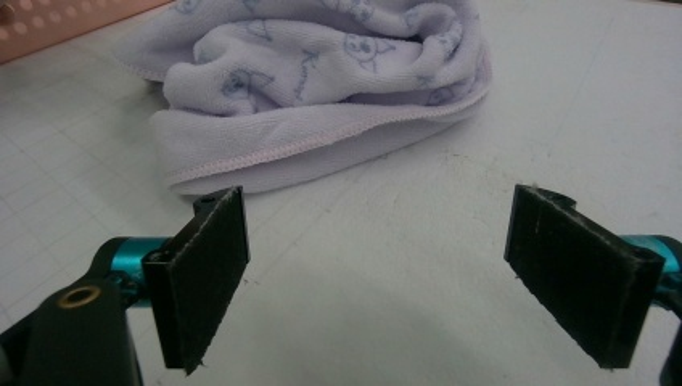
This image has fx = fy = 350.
The actual distance between the spot at (476, 55) and the spot at (422, 61) is close to 36 mm.
As far as I can tell, the spot at (261, 32) is 188 mm from the camera.
The spot at (476, 55) appears at a camera distance of 189 mm.
The camera's distance to the spot at (618, 216) comes out to 159 mm.
